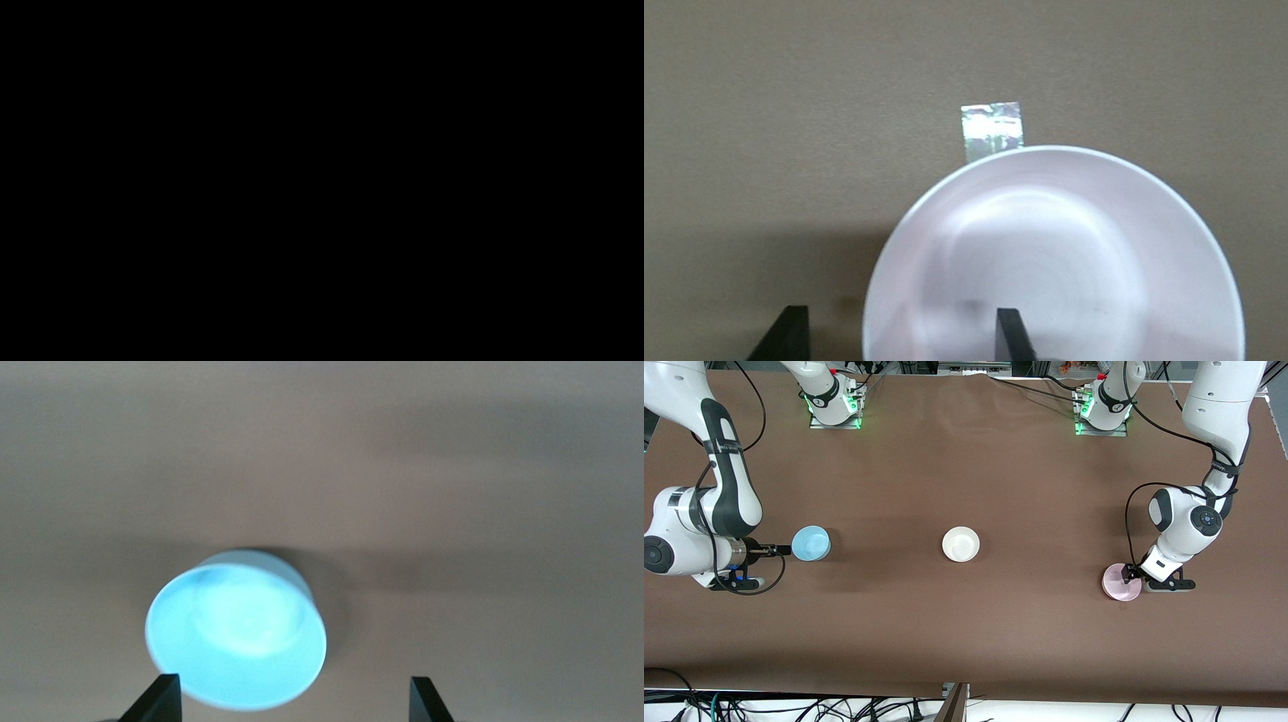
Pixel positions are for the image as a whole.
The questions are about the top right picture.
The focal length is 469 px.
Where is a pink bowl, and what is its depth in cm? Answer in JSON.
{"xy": [1059, 268], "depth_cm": 18.6}
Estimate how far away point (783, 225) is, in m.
0.191
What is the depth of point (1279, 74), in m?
0.195
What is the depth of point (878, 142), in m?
0.193
